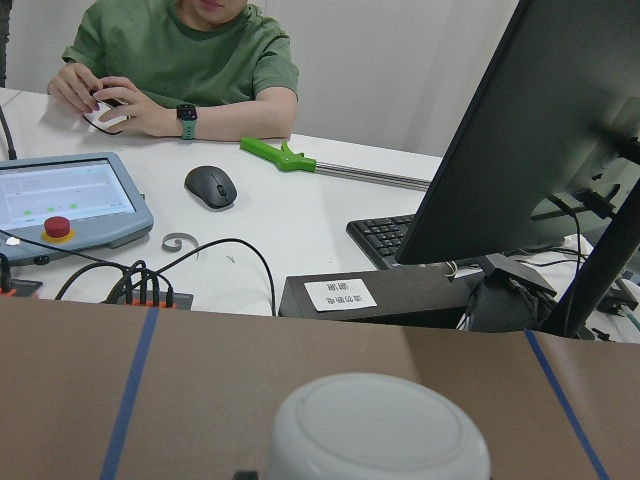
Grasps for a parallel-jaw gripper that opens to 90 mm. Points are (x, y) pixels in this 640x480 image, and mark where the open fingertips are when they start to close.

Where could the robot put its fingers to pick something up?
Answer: [[37, 229], [80, 232]]

